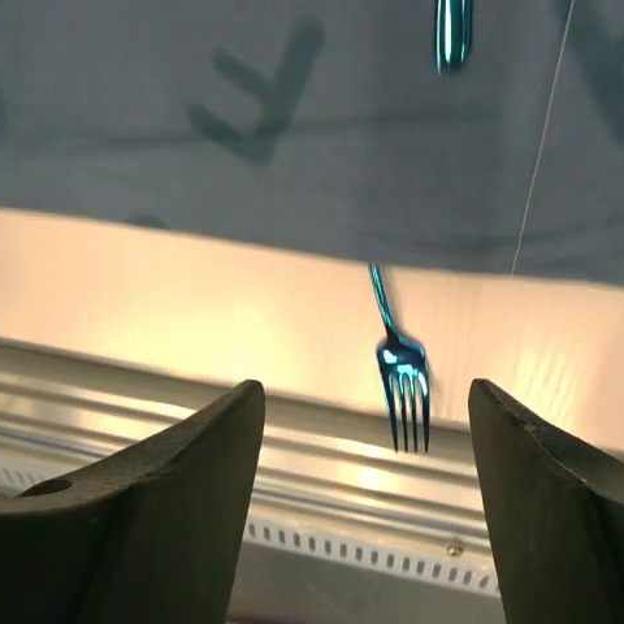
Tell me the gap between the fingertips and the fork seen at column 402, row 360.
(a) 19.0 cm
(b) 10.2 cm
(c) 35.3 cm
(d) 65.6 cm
b
